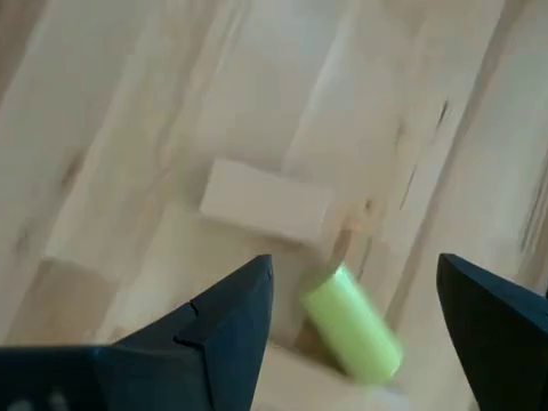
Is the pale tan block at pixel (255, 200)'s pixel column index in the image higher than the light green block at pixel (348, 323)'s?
No

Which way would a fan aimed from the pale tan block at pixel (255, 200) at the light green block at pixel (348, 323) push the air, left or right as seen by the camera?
Right

